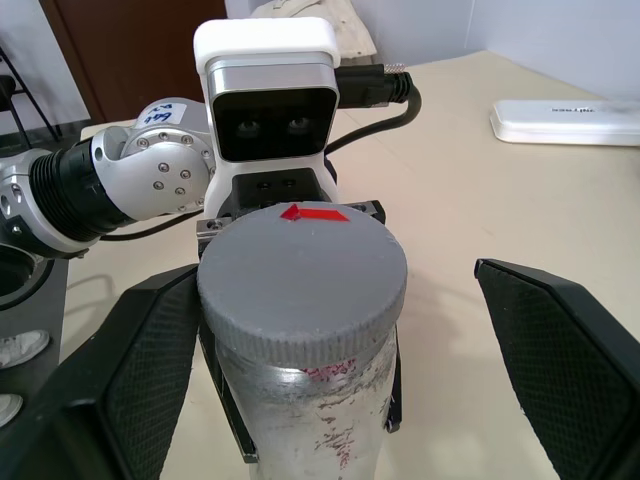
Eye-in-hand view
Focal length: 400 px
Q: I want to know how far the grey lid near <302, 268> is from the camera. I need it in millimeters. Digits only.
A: 88
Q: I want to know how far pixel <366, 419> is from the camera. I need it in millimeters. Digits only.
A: 97
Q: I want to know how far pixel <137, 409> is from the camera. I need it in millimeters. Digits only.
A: 63
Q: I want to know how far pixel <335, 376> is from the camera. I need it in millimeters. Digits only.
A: 80
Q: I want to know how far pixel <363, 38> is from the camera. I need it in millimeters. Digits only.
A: 1130
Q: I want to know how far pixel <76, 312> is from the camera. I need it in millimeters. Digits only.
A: 327
